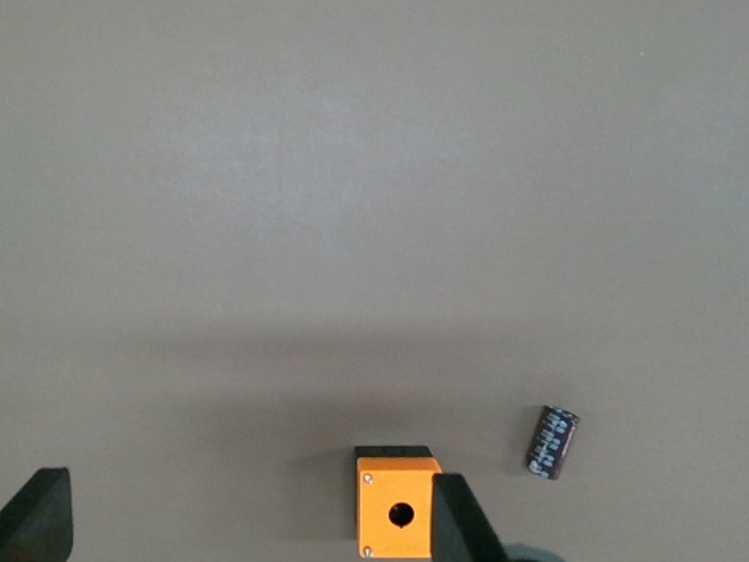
Input: Compute the up-down displacement of the orange cube at <397, 508> from the gripper's pointing axis in the tool frame. [cm] Use signs: + is down.
Output: +19.4
Input: Checking alignment with the orange cube at <397, 508>: does the arm go left or right?
Output: right
Input: What's the forward offset of the orange cube at <397, 508> from the fingertips along the tool axis (cm)?
Output: 34.7
